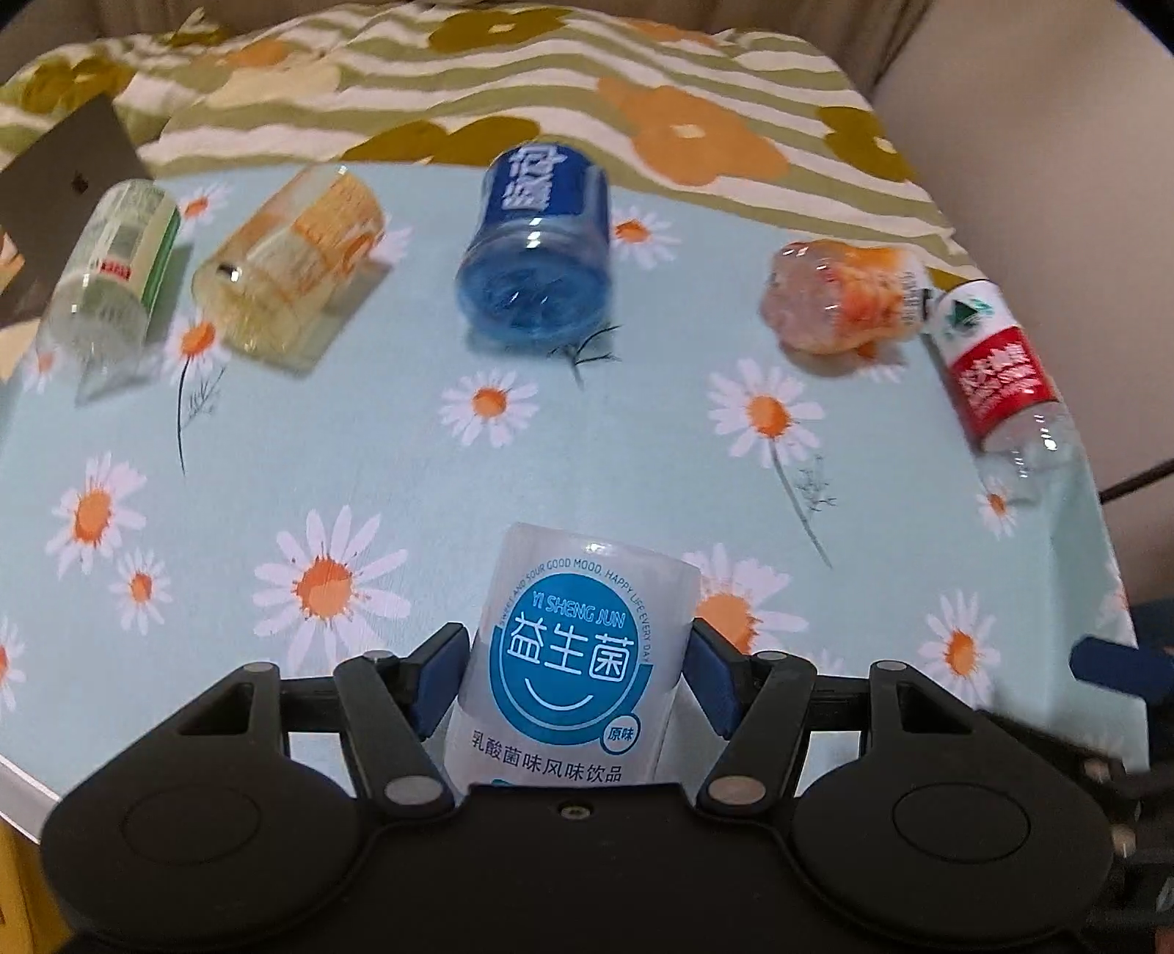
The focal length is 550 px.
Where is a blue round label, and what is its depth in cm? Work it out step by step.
Location: (569, 671)
Opposite edges: (535, 582), (595, 739)
Span in pixels = √((595 − 535)² + (739 − 582)²) = 168 px
True span ≈ 3.7 cm
Depth = focal length × true span ÷ span in pixels = 550 × 3.7 ÷ 168 = 12.1 cm
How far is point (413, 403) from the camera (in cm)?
22.0
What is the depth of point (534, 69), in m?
0.608
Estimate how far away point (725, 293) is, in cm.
27.0
